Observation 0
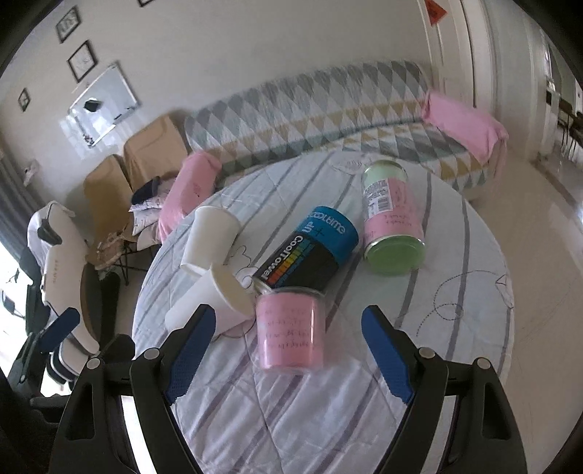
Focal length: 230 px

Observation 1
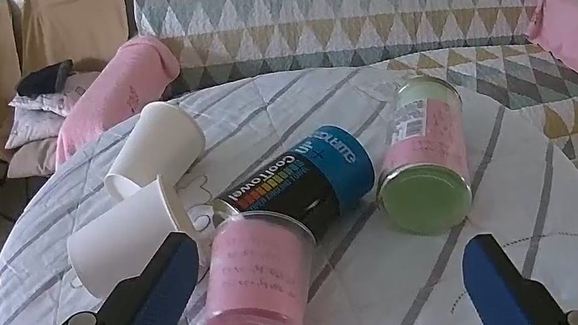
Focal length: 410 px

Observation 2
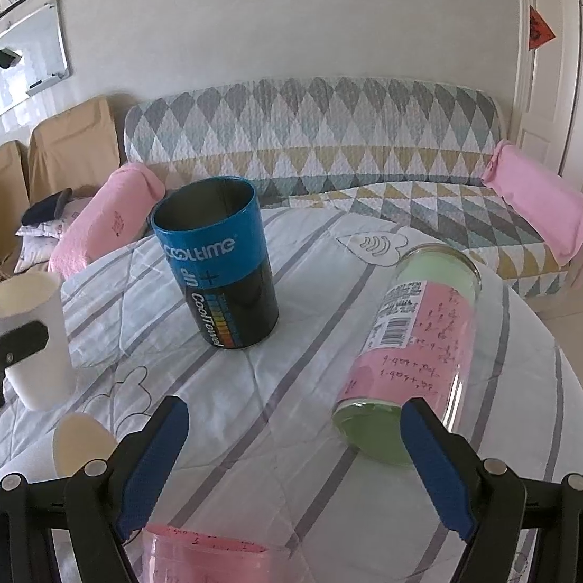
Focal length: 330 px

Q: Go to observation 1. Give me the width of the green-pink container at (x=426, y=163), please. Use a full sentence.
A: To fit around the green-pink container at (x=426, y=163), the fingers should spread 2.3in.
